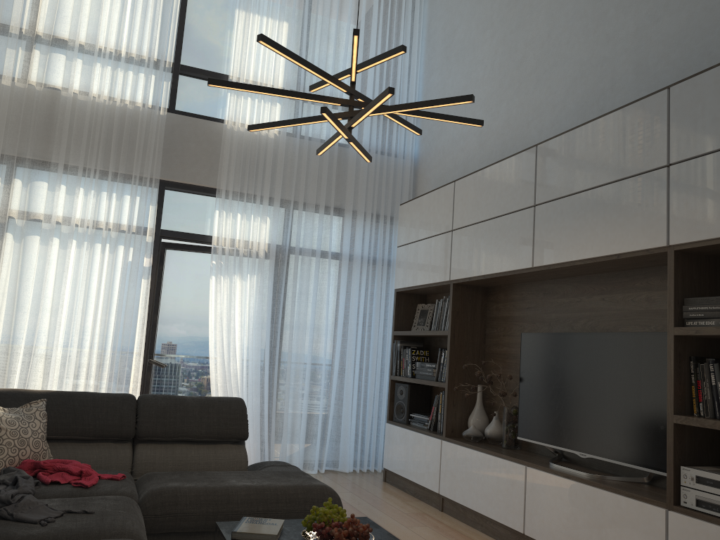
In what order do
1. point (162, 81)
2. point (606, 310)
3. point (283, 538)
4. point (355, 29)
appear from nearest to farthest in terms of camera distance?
point (355, 29) < point (283, 538) < point (606, 310) < point (162, 81)

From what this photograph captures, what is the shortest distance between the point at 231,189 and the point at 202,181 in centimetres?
32

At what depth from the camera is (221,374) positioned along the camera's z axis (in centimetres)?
516

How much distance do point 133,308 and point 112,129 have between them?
5.07 feet

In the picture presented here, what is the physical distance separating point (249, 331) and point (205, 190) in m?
1.36

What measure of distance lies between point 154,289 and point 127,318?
44 centimetres

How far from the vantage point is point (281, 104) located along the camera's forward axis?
5.81m

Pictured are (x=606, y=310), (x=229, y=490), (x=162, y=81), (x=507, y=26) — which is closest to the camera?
(x=229, y=490)

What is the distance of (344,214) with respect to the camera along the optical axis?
595 cm

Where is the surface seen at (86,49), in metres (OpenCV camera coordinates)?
(-2.27, -1.83, 5.17)

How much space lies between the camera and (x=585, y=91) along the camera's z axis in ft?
13.4

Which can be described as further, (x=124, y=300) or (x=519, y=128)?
(x=124, y=300)

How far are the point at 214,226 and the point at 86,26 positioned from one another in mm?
1999

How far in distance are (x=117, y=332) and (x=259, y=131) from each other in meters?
2.14

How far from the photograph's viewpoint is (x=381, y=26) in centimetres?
632

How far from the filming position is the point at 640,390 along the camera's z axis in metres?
3.21

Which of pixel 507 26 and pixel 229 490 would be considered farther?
pixel 507 26

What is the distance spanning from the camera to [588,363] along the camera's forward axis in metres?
3.57

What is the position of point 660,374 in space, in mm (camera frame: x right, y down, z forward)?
(1497, 520, 3105)

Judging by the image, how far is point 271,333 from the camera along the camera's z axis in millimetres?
5618

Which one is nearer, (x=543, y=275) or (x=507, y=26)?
(x=543, y=275)

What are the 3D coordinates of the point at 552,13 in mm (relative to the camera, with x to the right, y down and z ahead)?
(1392, -1855, 4513)

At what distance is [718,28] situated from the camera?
320 cm
